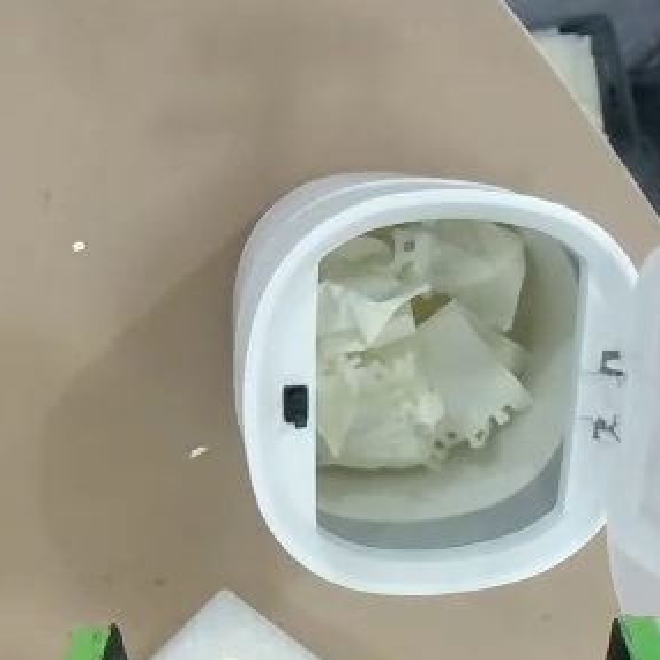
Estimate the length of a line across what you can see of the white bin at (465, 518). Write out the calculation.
Physical size ≈ 13.3 cm
Edges: (446, 591), (546, 202)
Size in the image = sqrt((546 - 446)^2 + (591 - 202)^2) = 402 px
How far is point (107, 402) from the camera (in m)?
0.36
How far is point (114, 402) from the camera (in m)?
0.36
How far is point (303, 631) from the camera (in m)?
0.43
